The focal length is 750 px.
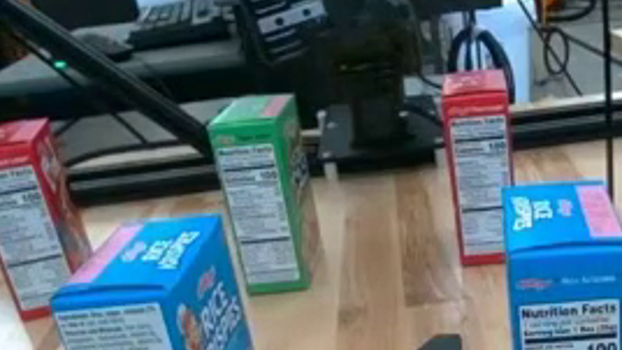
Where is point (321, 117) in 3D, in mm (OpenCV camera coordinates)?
(14, -59, 800)

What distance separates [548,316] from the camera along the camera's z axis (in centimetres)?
25.8

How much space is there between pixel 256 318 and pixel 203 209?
0.242m

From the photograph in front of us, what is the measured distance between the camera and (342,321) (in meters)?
0.482

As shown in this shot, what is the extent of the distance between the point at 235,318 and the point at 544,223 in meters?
0.145

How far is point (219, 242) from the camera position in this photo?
0.334 metres

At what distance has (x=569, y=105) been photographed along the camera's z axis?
0.780 meters

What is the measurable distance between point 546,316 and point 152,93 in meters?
0.599

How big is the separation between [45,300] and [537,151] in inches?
17.92

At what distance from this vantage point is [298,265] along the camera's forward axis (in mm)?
534

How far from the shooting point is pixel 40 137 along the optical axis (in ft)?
1.860

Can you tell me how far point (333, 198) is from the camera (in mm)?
691

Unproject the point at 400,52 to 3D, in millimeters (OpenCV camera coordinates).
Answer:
(86, -115, 721)

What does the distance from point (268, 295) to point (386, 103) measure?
0.890 feet

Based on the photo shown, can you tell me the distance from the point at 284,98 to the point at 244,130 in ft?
0.202

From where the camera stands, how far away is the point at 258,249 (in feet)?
1.742

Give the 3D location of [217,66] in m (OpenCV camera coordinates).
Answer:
(-0.125, -0.153, 1.150)

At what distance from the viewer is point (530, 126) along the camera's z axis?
76.5 cm
